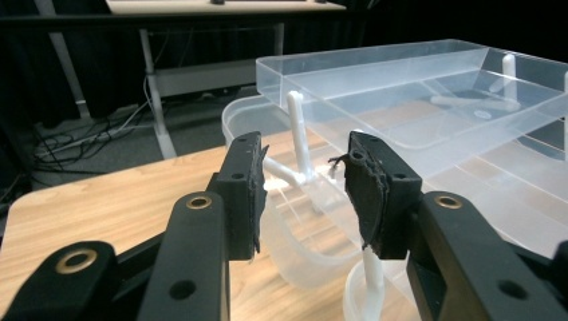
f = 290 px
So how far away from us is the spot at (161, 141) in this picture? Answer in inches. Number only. 64.0
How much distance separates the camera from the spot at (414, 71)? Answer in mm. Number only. 276
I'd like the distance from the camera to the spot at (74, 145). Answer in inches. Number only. 62.3
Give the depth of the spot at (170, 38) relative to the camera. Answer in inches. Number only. 68.5
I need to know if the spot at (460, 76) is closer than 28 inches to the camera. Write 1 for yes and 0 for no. 1
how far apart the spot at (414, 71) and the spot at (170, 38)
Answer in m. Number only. 1.794
